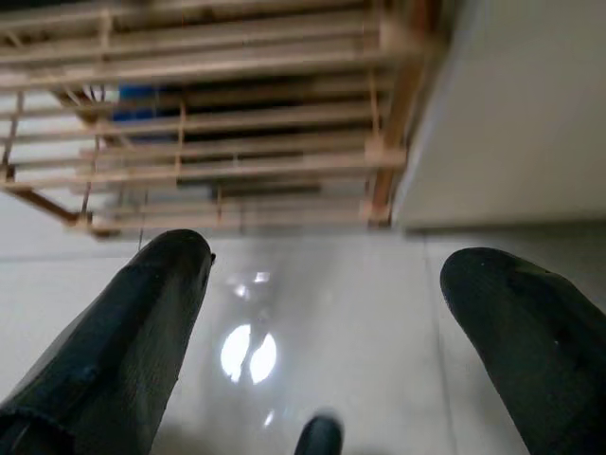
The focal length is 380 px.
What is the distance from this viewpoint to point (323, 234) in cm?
75.9

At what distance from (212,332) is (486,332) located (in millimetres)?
687

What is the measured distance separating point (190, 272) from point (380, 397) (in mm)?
652

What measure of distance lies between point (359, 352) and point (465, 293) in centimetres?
62.6

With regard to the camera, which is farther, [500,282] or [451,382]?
[451,382]

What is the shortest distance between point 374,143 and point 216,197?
0.411 metres

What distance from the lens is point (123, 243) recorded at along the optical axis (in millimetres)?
789

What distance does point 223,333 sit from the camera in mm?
710

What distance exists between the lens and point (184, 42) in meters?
0.358

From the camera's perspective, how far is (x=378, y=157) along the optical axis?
1.622 ft

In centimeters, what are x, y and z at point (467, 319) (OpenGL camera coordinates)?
(3.9, -2.3, -9.2)

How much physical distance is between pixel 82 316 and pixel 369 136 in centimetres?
51.8

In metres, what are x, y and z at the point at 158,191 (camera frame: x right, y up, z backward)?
(-0.309, 0.068, -0.810)

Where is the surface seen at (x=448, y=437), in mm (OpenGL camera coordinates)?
(234, -348, -624)

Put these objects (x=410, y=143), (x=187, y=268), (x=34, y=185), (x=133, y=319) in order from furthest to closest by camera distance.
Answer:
(x=34, y=185), (x=410, y=143), (x=187, y=268), (x=133, y=319)

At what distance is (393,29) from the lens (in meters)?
0.306

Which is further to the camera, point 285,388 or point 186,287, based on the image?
point 285,388

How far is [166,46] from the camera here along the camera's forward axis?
0.363 metres

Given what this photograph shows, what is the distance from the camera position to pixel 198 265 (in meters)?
0.092

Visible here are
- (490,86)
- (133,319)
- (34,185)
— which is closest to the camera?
(133,319)

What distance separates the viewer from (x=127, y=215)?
0.811m

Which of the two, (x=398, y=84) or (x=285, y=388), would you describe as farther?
(x=285, y=388)

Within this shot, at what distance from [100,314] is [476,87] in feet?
1.111
